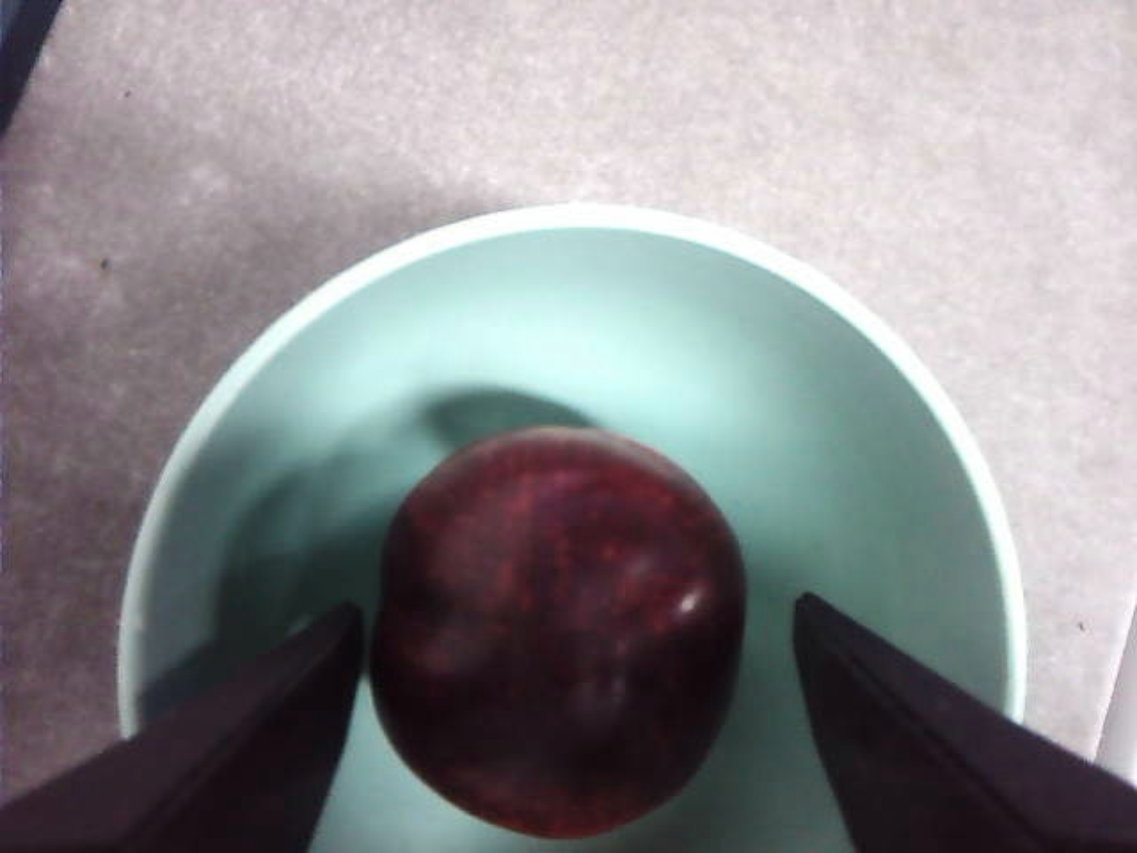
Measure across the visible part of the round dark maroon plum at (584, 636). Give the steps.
True size ≈ 5.2 cm
Edges: (379, 607), (740, 658)
Apparent size = √((740 − 379)² + (658 − 607)²) = 365 px
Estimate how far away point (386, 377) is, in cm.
13.9
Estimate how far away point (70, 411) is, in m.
0.157
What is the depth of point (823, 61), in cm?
18.0
